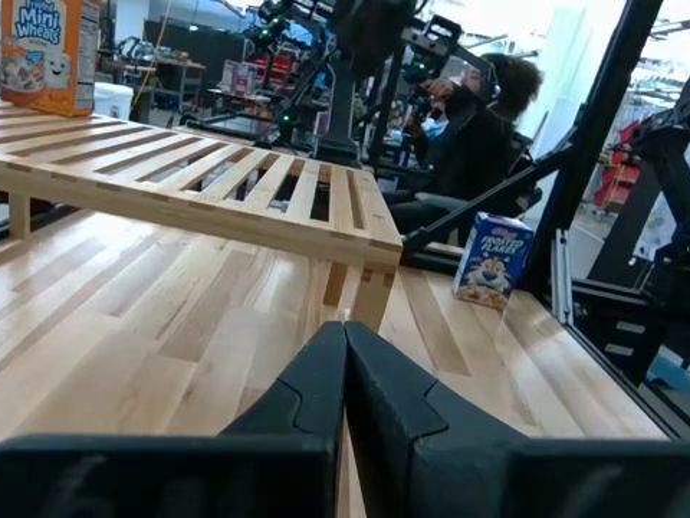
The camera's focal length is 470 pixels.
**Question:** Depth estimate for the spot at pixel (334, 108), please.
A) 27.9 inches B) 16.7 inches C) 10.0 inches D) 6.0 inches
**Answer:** A

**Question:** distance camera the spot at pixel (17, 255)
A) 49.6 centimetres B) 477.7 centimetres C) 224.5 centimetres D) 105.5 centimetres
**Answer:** A

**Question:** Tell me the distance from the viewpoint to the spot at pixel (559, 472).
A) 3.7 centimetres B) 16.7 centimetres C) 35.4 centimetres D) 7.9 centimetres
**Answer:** A

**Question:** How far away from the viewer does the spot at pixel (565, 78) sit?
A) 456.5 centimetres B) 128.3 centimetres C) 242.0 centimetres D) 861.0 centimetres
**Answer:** A

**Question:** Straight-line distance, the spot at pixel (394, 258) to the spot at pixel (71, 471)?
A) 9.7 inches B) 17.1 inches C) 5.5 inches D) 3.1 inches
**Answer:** A

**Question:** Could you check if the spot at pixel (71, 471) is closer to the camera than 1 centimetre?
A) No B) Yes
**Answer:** A

